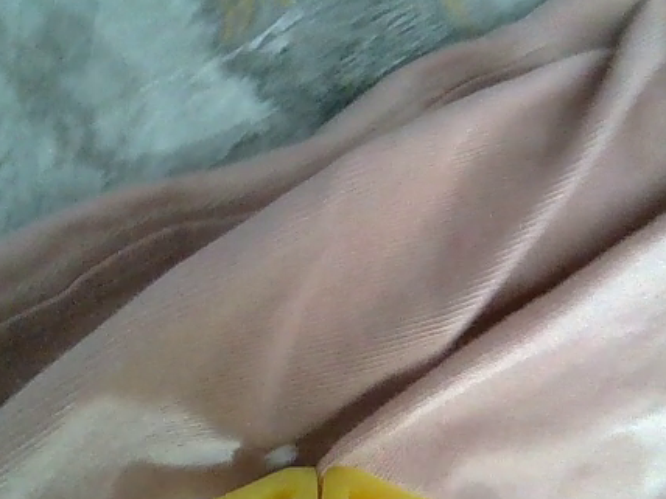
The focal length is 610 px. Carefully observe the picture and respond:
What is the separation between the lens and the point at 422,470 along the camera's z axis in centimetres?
13.0

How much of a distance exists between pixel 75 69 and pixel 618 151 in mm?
112

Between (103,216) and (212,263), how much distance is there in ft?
0.055

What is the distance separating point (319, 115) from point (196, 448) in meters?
0.060

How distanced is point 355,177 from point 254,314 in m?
0.028

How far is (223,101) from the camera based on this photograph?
3.55 inches

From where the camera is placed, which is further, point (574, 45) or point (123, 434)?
point (574, 45)

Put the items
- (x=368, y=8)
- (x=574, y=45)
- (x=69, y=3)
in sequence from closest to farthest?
1. (x=69, y=3)
2. (x=368, y=8)
3. (x=574, y=45)

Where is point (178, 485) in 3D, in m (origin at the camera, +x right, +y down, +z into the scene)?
(-0.027, 0.041, 0.104)

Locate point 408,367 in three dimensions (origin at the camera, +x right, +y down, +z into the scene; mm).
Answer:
(15, 23, 119)

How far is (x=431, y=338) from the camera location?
0.388ft

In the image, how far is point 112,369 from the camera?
0.293ft

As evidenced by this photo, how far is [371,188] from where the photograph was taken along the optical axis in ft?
0.349

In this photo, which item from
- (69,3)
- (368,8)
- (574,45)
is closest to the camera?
(69,3)

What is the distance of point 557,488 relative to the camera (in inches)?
6.17

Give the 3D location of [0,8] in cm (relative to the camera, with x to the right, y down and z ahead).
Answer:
(-4.0, -2.9, 7.3)

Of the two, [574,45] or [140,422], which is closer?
[140,422]

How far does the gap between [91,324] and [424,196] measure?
0.062 meters

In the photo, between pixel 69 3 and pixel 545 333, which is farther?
pixel 545 333

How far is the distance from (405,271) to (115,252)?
2.10 inches

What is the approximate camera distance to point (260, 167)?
0.094 m

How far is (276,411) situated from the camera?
10.9cm

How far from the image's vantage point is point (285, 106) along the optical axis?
0.095 metres
